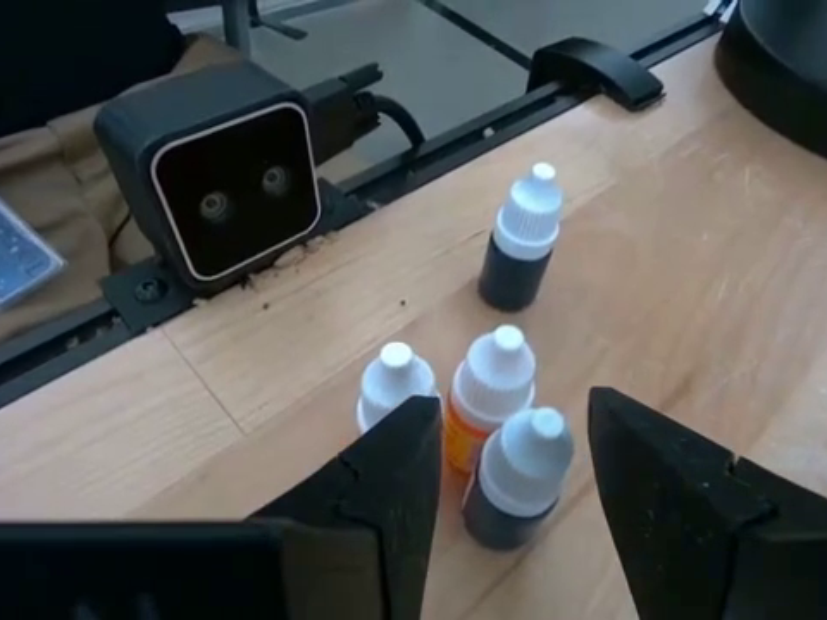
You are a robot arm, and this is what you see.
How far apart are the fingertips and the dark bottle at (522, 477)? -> Roughly 0.013 metres.
